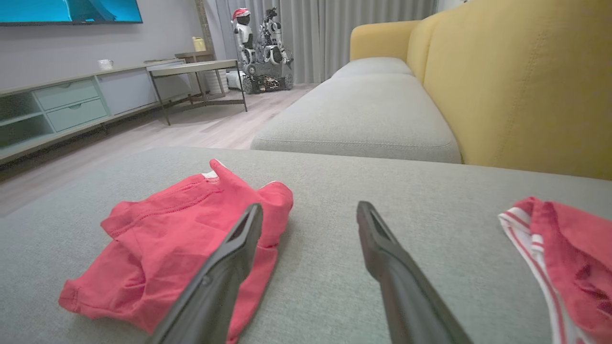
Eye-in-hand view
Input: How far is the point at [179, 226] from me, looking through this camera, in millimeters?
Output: Roughly 208mm
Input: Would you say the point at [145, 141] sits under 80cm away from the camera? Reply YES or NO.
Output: NO
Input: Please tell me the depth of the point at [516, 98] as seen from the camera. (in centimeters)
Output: Roughly 41.3cm
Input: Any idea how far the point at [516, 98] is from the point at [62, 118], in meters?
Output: Roughly 2.471m
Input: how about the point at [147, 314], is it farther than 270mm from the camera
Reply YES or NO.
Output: NO
